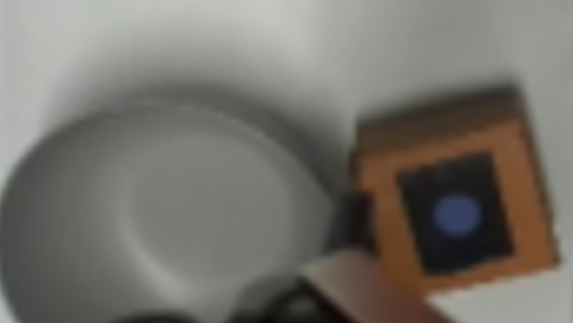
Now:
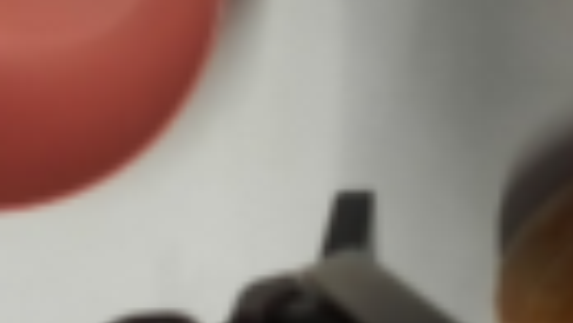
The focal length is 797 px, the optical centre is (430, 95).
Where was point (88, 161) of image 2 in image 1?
out of view
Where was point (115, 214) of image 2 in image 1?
out of view
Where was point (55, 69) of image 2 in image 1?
out of view
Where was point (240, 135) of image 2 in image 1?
out of view
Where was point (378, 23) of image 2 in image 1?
out of view
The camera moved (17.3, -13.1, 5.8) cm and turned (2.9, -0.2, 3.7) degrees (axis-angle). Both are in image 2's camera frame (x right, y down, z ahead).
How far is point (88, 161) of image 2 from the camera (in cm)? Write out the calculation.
In image 1: out of view, so can't triangulate
Depth ≈ 26.4 cm
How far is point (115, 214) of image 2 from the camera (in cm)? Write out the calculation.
In image 1: out of view, so can't triangulate
Depth ≈ 32.2 cm
